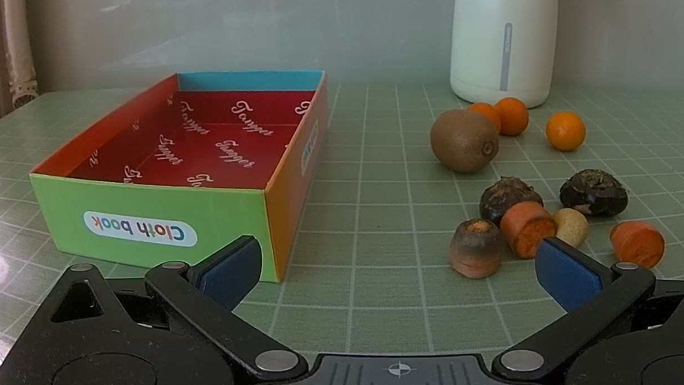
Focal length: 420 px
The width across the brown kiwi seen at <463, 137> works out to 5.5 cm.
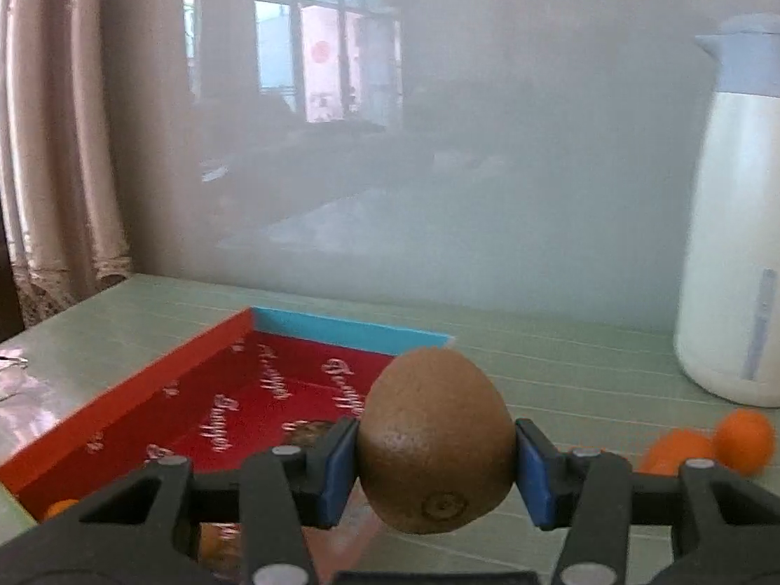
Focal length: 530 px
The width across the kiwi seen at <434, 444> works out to 3.7 cm.
